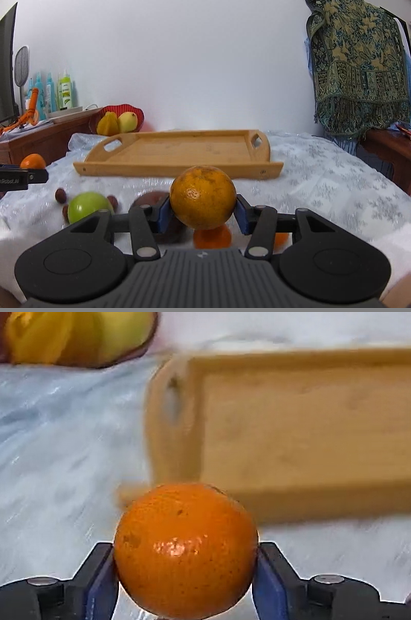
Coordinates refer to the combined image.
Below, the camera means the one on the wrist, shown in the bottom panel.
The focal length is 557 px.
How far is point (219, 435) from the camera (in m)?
0.391
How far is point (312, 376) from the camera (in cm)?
49.4
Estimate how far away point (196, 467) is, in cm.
34.2
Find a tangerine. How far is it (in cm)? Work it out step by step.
Position in the image: (186, 560)
Edge pixels: (114, 553), (257, 553)
Span in the image = 257 - 114 = 143 px
True span: about 3.5 cm
Distance from the camera = focal length * true span / span in the image = 557 * 3.5 / 143 = 13.6 cm
